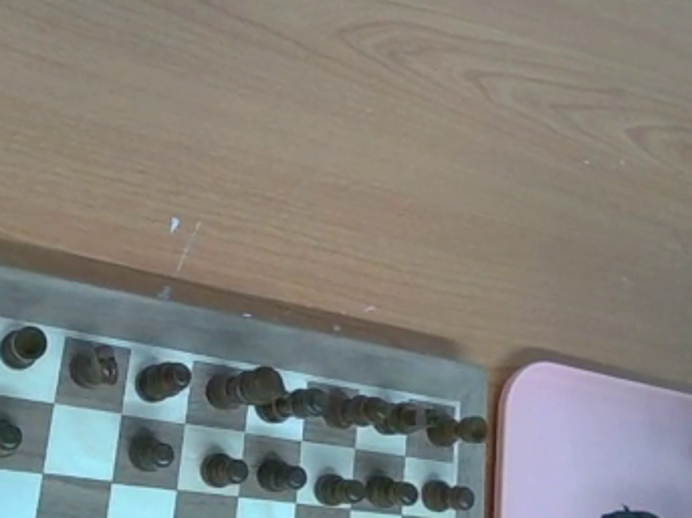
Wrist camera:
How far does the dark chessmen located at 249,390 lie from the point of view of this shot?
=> From where the picture was taken, the dark chessmen located at 249,390 is about 33.0 cm away.
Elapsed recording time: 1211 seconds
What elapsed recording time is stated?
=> 1211 seconds
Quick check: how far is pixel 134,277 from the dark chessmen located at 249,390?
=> The actual distance between pixel 134,277 and the dark chessmen located at 249,390 is close to 9.3 cm.
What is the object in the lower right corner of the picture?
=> It is a pink, flat object with a rounded corner, resembling a tray.
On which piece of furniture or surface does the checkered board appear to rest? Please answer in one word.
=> Table
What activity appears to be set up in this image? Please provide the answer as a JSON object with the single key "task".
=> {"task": "playing or setting up a game of chess"}
